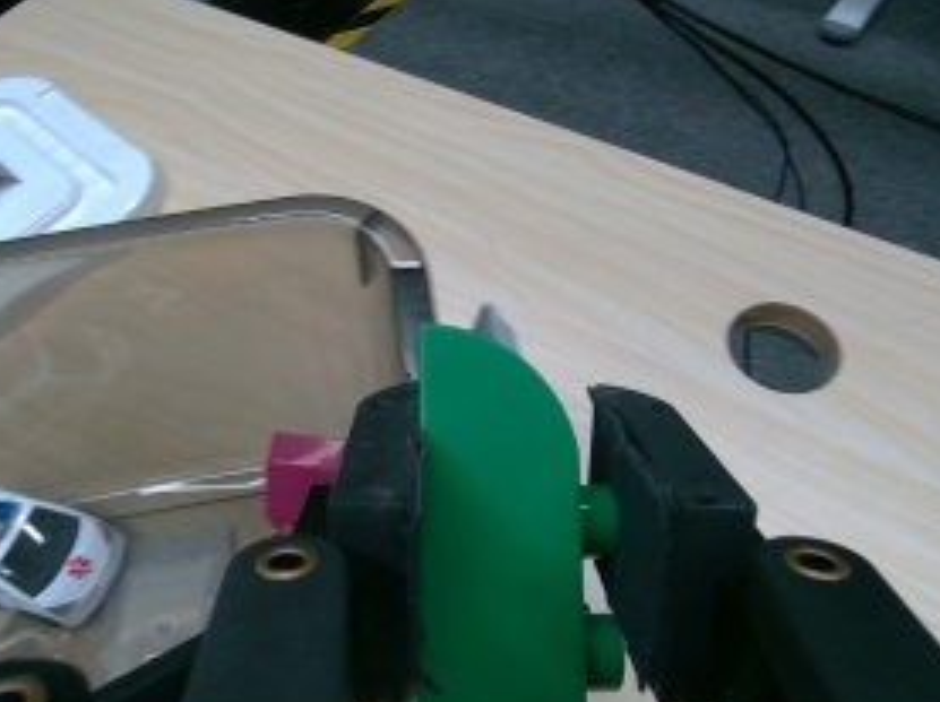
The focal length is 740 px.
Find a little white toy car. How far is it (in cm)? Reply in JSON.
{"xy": [32, 554], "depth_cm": 26.2}
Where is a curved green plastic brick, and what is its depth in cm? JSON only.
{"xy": [500, 547], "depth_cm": 8.7}
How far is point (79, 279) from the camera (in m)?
0.220
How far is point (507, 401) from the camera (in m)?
0.093
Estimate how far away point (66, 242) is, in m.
0.214
